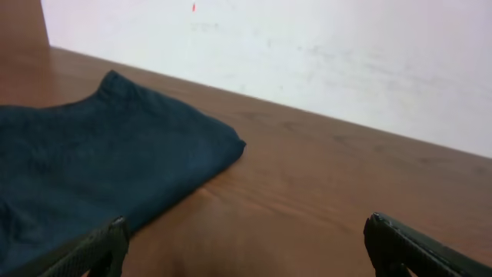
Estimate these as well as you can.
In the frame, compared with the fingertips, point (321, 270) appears lower.
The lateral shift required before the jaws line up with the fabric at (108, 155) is 16.8 cm left.
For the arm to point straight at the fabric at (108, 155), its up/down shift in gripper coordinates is 7.8 cm down.
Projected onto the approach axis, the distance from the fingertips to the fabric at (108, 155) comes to 19.1 cm.
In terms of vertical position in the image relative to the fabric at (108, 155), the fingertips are further down.
